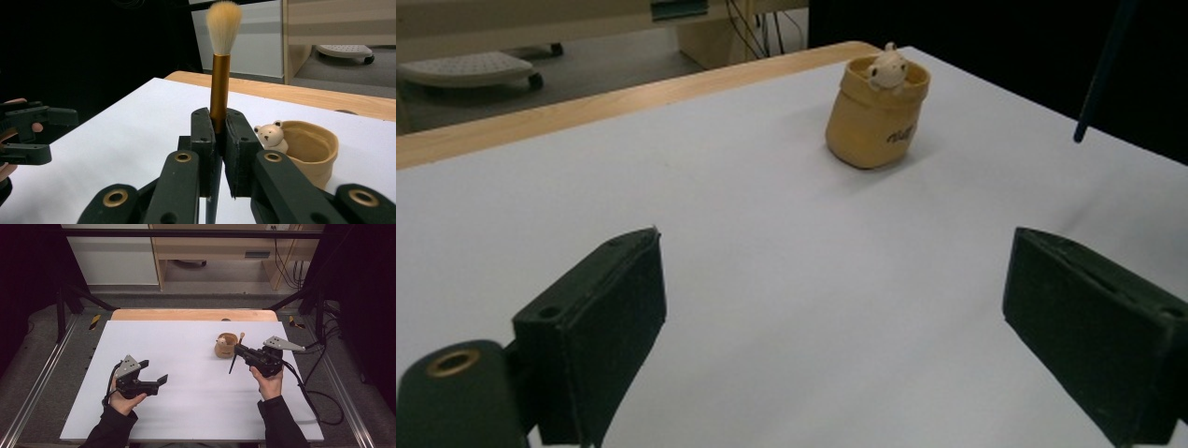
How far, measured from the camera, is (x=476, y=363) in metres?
0.057

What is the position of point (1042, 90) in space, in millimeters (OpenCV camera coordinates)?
(549, -292, 882)

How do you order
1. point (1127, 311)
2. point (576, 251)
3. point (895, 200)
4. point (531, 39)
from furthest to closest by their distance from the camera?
point (531, 39), point (895, 200), point (576, 251), point (1127, 311)

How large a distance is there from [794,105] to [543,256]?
28.9 centimetres

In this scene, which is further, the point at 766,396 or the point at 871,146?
the point at 871,146

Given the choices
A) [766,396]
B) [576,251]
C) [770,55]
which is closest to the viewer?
[766,396]

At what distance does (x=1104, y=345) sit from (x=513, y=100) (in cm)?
196.2

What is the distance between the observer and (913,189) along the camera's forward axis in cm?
35.2

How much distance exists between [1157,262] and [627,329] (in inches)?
15.27

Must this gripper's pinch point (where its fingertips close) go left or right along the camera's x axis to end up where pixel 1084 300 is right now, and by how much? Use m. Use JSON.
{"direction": "right", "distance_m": 0.043}

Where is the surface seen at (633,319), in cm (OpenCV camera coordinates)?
(-3.1, 1.9, 8.0)

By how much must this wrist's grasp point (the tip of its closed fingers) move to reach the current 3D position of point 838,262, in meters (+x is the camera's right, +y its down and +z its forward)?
(0.021, 0.019, 0.168)

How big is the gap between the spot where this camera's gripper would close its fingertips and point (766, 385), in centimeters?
12.8

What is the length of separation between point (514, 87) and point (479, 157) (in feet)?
5.458

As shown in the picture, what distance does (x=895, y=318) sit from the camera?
252 millimetres

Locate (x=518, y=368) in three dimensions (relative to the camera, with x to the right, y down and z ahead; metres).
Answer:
(-0.041, 0.022, 0.061)

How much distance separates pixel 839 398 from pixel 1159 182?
15.82 inches

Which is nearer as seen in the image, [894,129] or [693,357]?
[693,357]

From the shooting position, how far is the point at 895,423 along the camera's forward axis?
0.205 m

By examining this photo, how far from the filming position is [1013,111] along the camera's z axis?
48.4 cm

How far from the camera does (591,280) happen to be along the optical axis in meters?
0.070

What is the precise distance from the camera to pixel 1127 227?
1.108ft

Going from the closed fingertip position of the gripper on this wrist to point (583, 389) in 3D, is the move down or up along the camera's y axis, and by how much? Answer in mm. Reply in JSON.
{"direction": "down", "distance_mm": 18}

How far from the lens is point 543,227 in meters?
0.282

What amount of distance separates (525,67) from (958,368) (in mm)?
1882

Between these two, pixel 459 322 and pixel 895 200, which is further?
pixel 895 200

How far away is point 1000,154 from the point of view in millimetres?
408
